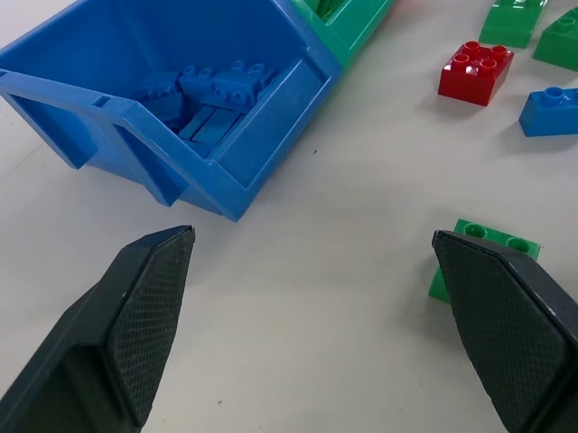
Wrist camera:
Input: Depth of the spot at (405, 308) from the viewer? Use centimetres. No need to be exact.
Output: 16
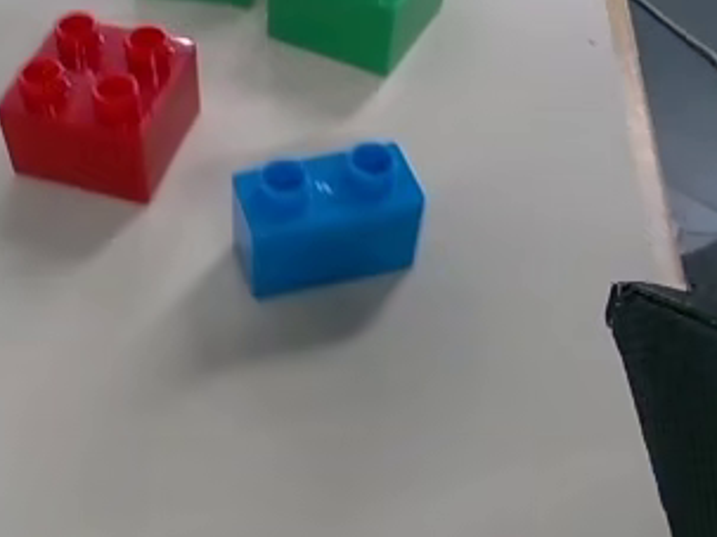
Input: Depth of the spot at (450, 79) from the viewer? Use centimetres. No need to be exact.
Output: 22
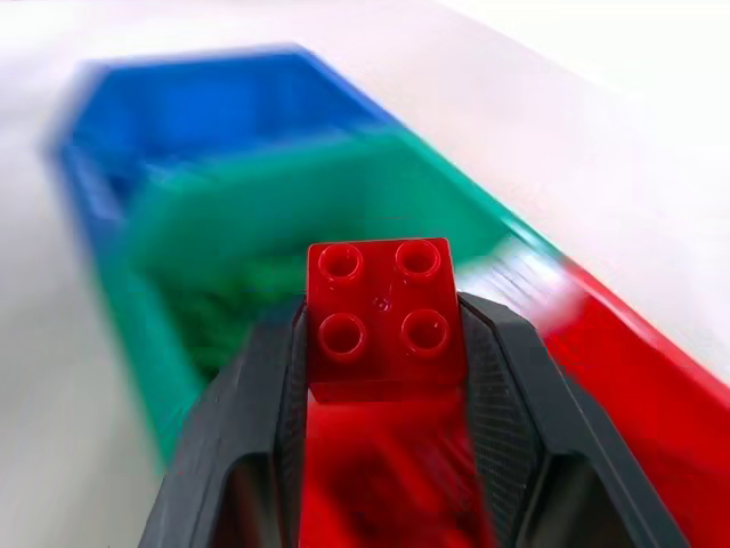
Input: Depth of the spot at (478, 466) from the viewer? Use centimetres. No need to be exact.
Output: 8
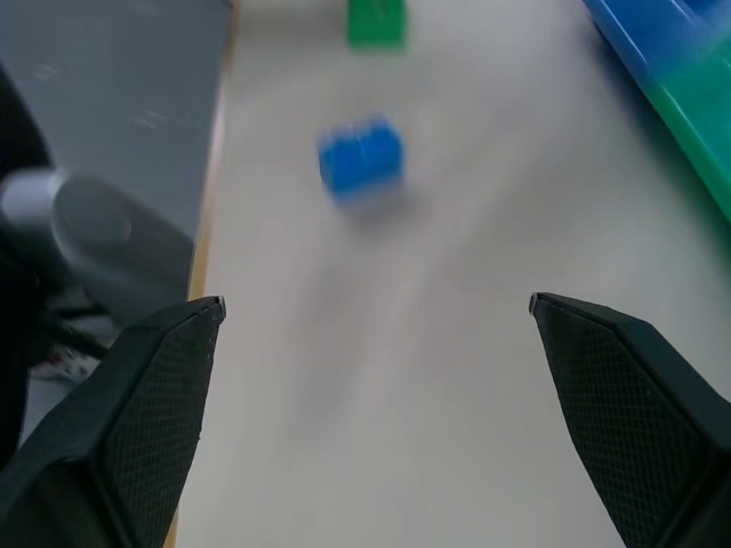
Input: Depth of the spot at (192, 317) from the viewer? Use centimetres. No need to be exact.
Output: 8
